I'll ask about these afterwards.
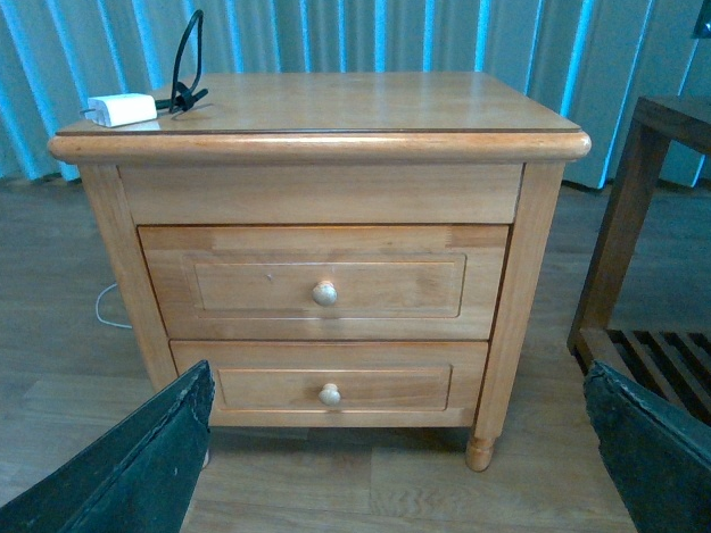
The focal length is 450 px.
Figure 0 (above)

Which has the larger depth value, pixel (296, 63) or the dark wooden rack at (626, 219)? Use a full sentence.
Comparing pixel (296, 63) with the dark wooden rack at (626, 219), the object at greater depth is pixel (296, 63).

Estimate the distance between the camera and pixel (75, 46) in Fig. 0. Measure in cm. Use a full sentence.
Measured from the camera, pixel (75, 46) in Fig. 0 is 146 cm away.

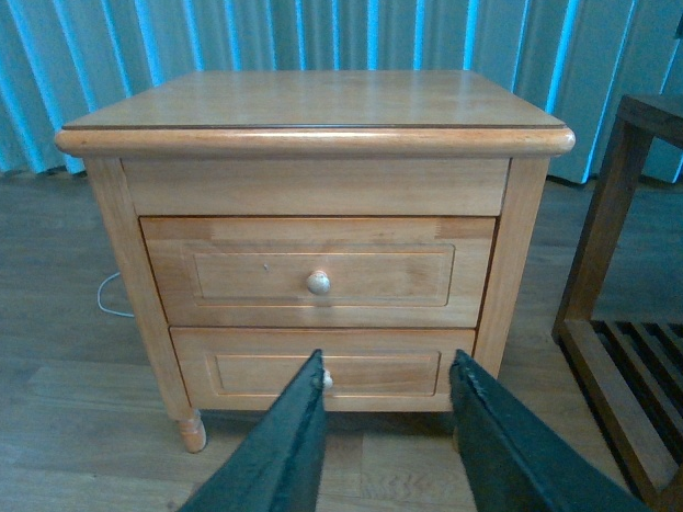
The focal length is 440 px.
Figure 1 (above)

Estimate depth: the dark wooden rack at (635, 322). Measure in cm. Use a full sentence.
The picture puts the dark wooden rack at (635, 322) at a depth of 82 cm.

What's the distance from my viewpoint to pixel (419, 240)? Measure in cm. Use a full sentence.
Looking through the camera, pixel (419, 240) is about 46 cm away.

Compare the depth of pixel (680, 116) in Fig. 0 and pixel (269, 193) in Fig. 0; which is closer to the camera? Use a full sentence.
Of pixel (680, 116) in Fig. 0 and pixel (269, 193) in Fig. 0, the lower depth value goes to pixel (269, 193) in Fig. 0.

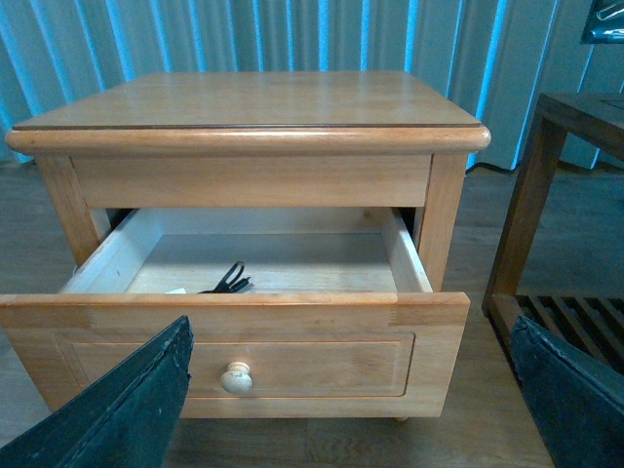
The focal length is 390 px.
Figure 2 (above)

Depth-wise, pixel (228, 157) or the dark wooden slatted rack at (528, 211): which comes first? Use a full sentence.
Comparing pixel (228, 157) with the dark wooden slatted rack at (528, 211), the nearer to the camera is pixel (228, 157).

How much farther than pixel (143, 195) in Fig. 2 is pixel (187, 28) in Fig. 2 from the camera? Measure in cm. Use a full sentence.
The camera's distance to pixel (187, 28) in Fig. 2 is greater than its distance to pixel (143, 195) in Fig. 2 by 96 cm.

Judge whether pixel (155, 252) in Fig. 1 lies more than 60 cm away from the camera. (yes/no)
no

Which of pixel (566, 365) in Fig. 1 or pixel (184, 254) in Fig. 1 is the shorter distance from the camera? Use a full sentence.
When pixel (566, 365) in Fig. 1 and pixel (184, 254) in Fig. 1 are compared by distance to the camera, the closer is pixel (184, 254) in Fig. 1.

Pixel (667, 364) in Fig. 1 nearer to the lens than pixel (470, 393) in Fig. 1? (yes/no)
no

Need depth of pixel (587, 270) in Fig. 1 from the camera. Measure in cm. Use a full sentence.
The picture puts pixel (587, 270) in Fig. 1 at a depth of 77 cm.

